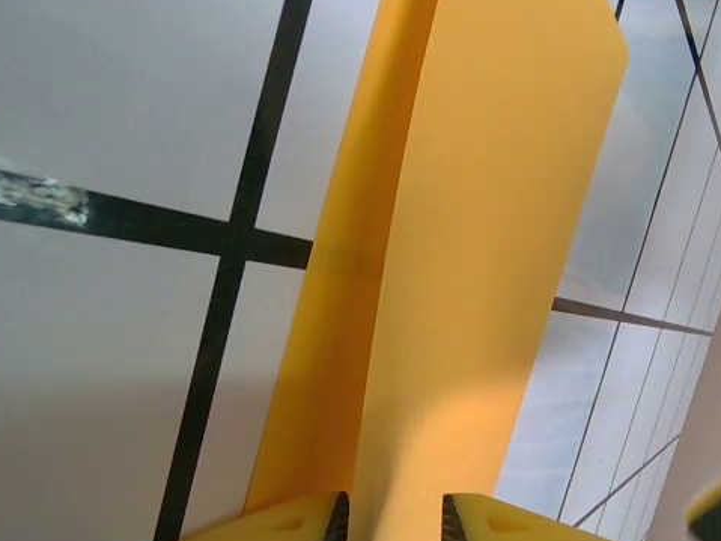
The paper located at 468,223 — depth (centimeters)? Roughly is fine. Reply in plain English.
From where the picture was taken, the paper located at 468,223 is about 11 centimeters away.
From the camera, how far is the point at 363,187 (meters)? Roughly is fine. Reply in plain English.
The distance from the camera to the point at 363,187 is 0.09 meters.
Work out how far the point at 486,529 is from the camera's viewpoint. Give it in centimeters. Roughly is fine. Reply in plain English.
From the lens, the point at 486,529 is about 7 centimeters away.
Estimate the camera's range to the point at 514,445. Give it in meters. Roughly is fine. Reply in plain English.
In this image, the depth of the point at 514,445 is roughly 0.17 meters.
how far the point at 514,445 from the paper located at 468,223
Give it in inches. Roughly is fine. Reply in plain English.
Going straight from the point at 514,445 to the paper located at 468,223 covers 3 inches.
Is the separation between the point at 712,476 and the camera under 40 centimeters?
no
